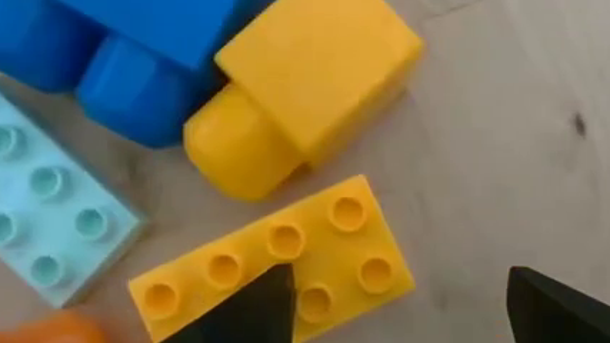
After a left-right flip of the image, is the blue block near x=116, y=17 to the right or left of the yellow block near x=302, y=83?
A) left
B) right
B

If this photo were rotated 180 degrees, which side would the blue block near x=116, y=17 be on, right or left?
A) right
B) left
A

